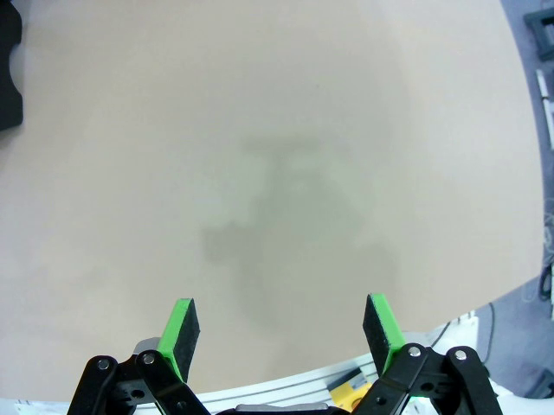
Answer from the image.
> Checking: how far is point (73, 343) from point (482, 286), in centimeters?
It's about 58.2 cm.
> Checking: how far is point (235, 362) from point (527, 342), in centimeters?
It's about 144.2 cm.
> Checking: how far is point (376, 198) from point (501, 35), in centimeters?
It's about 36.5 cm.
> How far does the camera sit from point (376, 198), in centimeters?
Close to 35.2 cm.
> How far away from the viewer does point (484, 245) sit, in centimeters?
It's 38.5 cm away.
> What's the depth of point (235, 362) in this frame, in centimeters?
Somewhere near 35.4 cm.
